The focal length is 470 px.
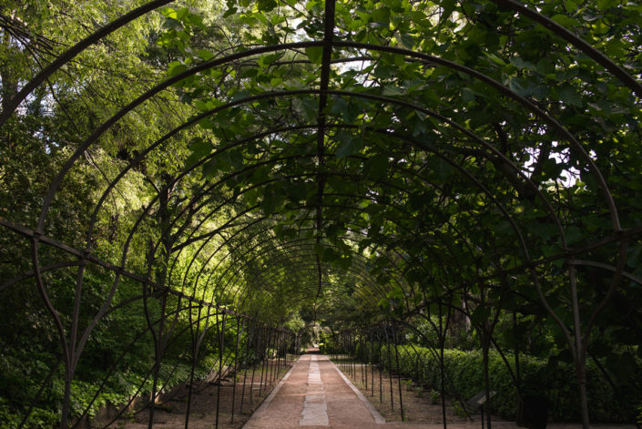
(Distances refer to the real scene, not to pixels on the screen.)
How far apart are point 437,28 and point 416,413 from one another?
842 centimetres

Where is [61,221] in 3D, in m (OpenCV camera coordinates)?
(-3.39, 0.10, 6.11)

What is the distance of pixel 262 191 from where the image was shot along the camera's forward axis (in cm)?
414

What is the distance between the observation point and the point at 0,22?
214 inches

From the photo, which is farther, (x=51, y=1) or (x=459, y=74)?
(x=51, y=1)

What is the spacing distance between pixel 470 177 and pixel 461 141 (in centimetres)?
40

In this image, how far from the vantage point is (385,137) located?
138 inches

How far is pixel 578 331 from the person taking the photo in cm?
225

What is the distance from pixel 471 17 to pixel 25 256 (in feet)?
17.6

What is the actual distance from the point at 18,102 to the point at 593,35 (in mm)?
3676

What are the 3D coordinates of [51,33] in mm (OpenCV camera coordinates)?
(-3668, -2466, 6363)

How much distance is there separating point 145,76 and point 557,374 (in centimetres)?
844

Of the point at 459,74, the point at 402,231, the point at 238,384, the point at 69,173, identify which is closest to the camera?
the point at 459,74

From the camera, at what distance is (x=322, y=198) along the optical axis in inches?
202

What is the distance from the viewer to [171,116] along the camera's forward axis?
8.05m

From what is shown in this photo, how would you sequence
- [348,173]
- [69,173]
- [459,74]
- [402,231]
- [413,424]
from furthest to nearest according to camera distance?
[413,424] > [69,173] > [402,231] > [348,173] > [459,74]

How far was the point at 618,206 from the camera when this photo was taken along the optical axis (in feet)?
11.0

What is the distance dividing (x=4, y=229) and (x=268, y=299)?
11.9m

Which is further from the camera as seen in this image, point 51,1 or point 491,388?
point 491,388

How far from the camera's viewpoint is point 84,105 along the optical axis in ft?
24.1

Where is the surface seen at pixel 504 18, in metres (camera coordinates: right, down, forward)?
(1.15, -1.23, 2.93)

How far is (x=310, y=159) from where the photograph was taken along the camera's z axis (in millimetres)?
3795
